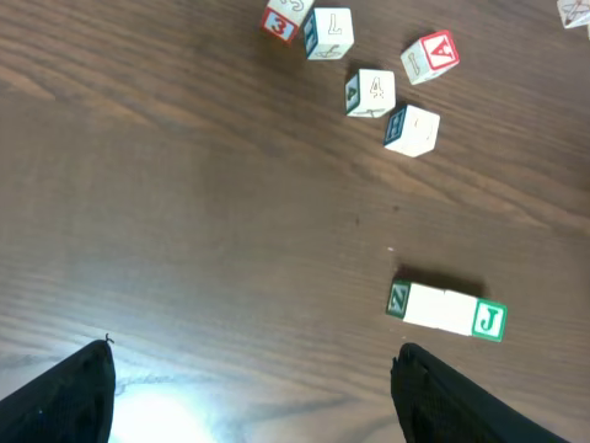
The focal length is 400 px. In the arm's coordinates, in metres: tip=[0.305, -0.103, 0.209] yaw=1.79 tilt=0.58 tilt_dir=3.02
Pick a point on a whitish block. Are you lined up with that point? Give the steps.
Whitish block: at (330, 22)
Spot straight below the gripper: (192, 288)
Offset right in the image ≈ 0.100 m
Offset up in the image ≈ 0.208 m
Image right, in the arm's axes = (cos(yaw), sin(yaw)) = (cos(1.79), sin(1.79)) = (-0.217, 0.976)
Image up, in the arm's axes = (-sin(yaw), cos(yaw)) = (-0.976, -0.217)
Move = offset right * image right + offset up * image up = 0.100 * (-0.217, 0.976) + 0.208 * (-0.976, -0.217) = (-0.225, 0.052) m
New position = tip + move = (0.305, -0.103) + (-0.225, 0.052) = (0.080, -0.051) m
Length of the move = sqrt((-0.225)^2 + 0.052^2) = 0.231 m
Lined up (within 0.02 m)? 0.231 >= 0.02, so no
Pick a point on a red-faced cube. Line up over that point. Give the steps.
Red-faced cube: at (430, 57)
Spot straight below the gripper: (192, 288)
Offset right in the image ≈ 0.188 m
Offset up in the image ≈ 0.190 m
Image right, in the arm's axes = (cos(yaw), sin(yaw)) = (cos(1.79), sin(1.79)) = (-0.217, 0.976)
Image up, in the arm's axes = (-sin(yaw), cos(yaw)) = (-0.976, -0.217)
Move = offset right * image right + offset up * image up = 0.188 * (-0.217, 0.976) + 0.190 * (-0.976, -0.217) = (-0.226, 0.142) m
New position = tip + move = (0.305, -0.103) + (-0.226, 0.142) = (0.079, 0.039) m
Length of the move = sqrt((-0.226)^2 + 0.142^2) = 0.267 m
Lined up before the move (within 0.02 m)? 0.267 >= 0.02, so no
